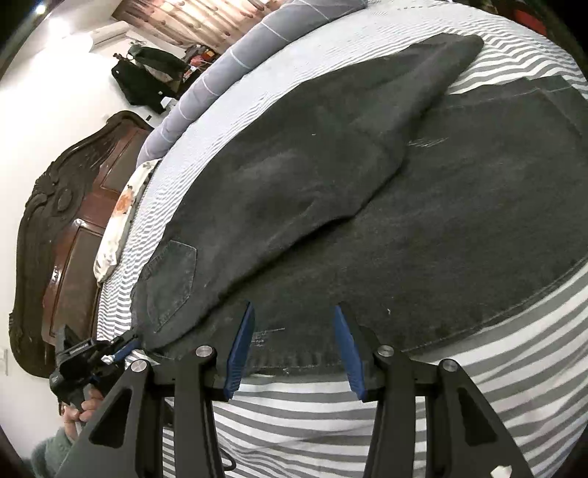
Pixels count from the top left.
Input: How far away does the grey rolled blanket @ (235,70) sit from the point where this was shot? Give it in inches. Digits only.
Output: 27.8
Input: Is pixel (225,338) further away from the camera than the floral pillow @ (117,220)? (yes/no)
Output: No.
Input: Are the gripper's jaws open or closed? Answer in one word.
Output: Open
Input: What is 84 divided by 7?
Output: It's 12.
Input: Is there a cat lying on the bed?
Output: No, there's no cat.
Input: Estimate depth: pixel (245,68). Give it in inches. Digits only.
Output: 27.5
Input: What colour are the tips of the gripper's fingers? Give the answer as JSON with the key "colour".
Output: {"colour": "blue"}
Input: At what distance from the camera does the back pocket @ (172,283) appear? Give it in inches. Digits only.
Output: 10.9
